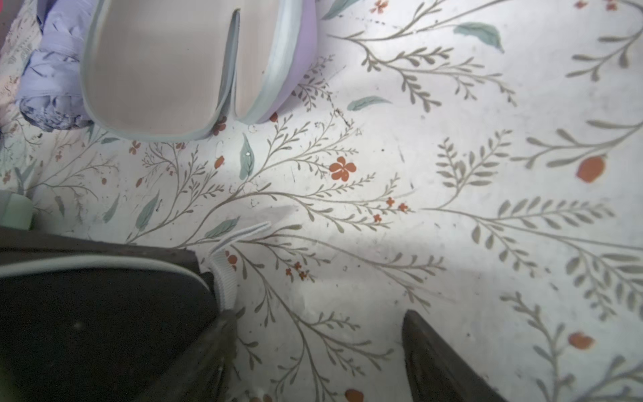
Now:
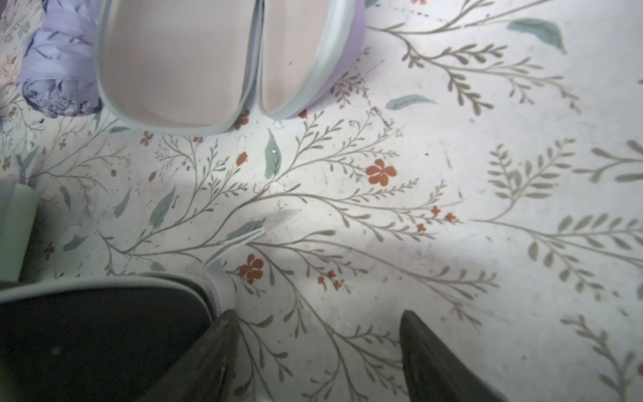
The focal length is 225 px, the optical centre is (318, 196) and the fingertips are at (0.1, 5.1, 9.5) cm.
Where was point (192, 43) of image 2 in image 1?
[173, 55]
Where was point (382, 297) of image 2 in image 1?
[342, 284]
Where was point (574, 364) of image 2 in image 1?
[511, 338]
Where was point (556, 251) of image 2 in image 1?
[496, 233]
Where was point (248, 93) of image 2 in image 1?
[225, 100]
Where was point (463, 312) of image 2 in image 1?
[414, 294]
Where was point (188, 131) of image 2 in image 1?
[167, 137]
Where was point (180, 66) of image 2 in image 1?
[162, 77]
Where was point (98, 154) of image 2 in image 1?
[90, 164]
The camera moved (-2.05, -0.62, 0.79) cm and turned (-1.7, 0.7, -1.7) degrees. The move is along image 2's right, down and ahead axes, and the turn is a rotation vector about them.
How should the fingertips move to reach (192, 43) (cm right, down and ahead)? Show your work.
In image 1: (173, 55)
Lens distortion: small
Corrected for the turn = (173, 55) rotated by (1.7, -0.7, 1.7) degrees = (171, 40)
Disparity in x = 171 - 192 = -21 px
Pixels from centre = 171 - 318 = -147 px
Depth = (focal length * move right - pixels from centre * move ahead) / disparity = (225 * (-2.05) - (-147) * 0.79) / (-21) = (-461.25 - (-116.13)) / (-21) = -345.12 / (-21) = 16.4 cm
Right of the camera ≈ -9.2 cm
Down from the camera ≈ -10.5 cm
Offset = (right, down, depth) - fingertips = (-9.2, -10.5, 16.4) - (0.1, 5.1, 9.5) = (-9.3, -15.6, 6.9) cm
Would the fingertips close on that exact spot? no
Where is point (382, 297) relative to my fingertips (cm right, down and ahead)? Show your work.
In image 1: (342, 284)
Lens distortion: small
Corrected for the turn = (342, 284) rotated by (1.7, -0.7, 1.7) degrees = (336, 277)
Disparity in x = 336 - 382 = -46 px
Pixels from centre = 336 - 318 = 18 px
Depth = (focal length * move right - pixels from centre * move ahead) / disparity = (225 * (-2.05) - 18 * 0.79) / (-46) = (-461.25 - 14.22) / (-46) = -475.47 / (-46) = 10.3 cm
Right of the camera ≈ 2.9 cm
Down from the camera ≈ 4.3 cm
Offset = (right, down, depth) - fingertips = (2.9, 4.3, 10.3) - (0.1, 5.1, 9.5) = (2.8, -0.8, 0.8) cm
Would the fingertips close on that exact spot? maybe
